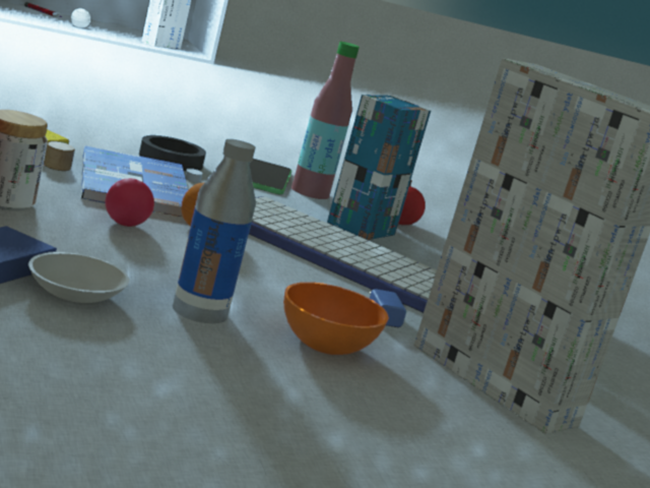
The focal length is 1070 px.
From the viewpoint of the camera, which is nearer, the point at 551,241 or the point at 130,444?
the point at 130,444

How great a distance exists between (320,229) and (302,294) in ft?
1.00

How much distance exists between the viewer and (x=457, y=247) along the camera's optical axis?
1.08m

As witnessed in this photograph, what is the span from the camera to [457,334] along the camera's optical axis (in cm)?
108.6

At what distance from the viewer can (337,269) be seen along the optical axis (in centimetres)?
128.8

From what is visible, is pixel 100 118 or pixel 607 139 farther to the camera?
pixel 100 118

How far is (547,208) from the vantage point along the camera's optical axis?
3.282ft

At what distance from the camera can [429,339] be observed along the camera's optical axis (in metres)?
1.12

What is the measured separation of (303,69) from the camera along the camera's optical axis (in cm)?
278.9

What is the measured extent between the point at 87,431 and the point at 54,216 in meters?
0.48

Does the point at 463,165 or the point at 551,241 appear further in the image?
the point at 463,165

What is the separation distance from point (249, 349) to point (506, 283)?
0.26m

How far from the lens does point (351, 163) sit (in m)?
1.46

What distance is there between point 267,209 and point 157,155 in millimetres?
223

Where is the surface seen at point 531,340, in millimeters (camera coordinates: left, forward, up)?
(-198, 1015, -92)

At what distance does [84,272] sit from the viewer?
1065mm

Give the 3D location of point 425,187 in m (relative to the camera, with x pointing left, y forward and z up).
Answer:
(-0.175, 1.857, 0.098)
